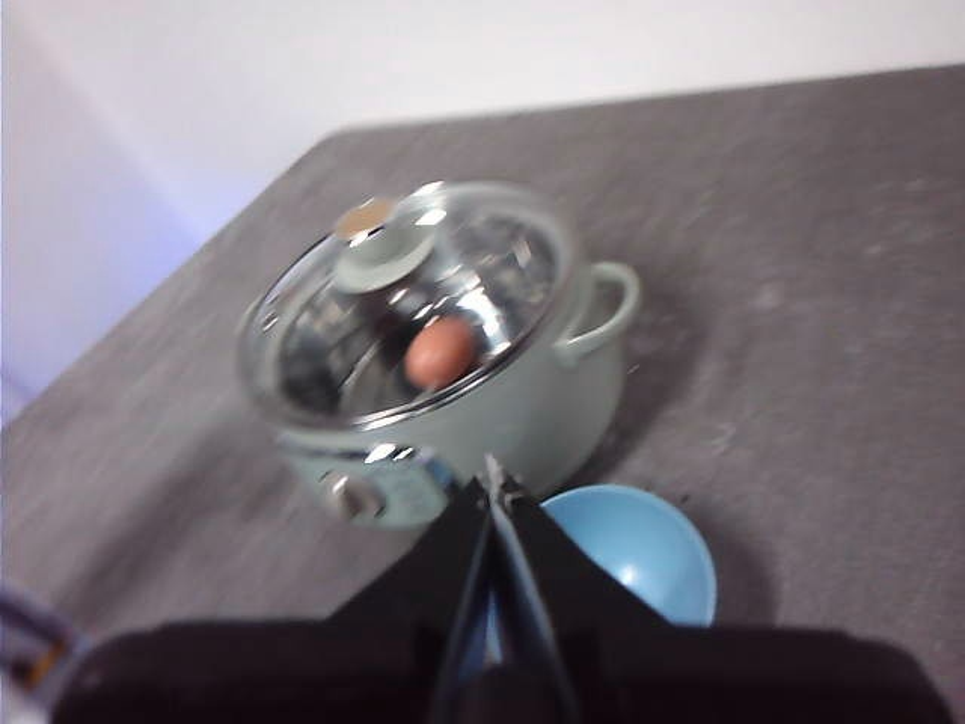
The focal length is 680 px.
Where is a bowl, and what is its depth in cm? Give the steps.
Pixel: (641, 551)
Endpoints: (577, 488), (716, 600)
Span in pixels = √((716 − 577)² + (600 − 488)²) = 179 px
Actual span ≈ 9.4 cm
Distance = focal length × actual span ÷ span in pixels = 680 × 9.4 ÷ 179 = 35.7 cm
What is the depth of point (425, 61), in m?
0.915
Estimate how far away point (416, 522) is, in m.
0.413
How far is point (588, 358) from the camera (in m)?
0.410
